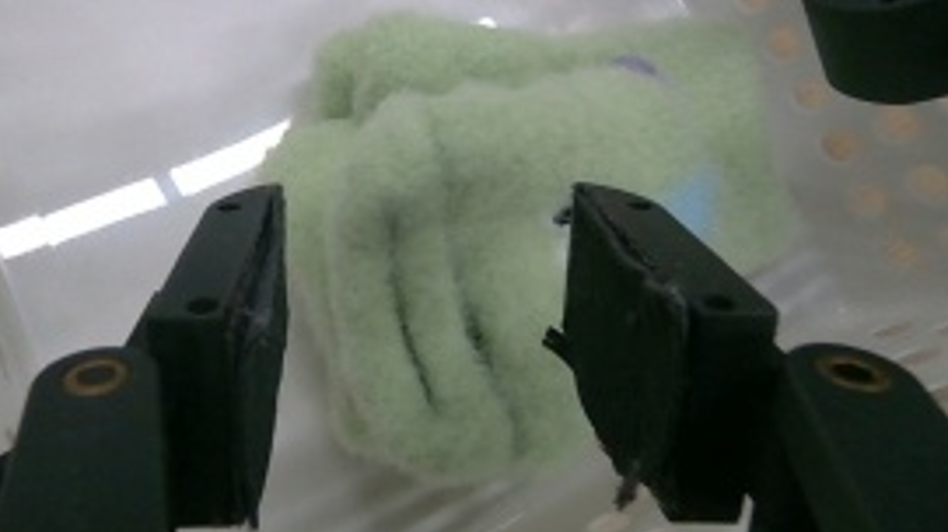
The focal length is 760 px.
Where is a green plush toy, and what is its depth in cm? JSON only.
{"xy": [467, 117], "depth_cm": 12.1}
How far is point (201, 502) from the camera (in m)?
0.069
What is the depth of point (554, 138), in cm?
12.5
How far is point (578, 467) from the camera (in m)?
0.170
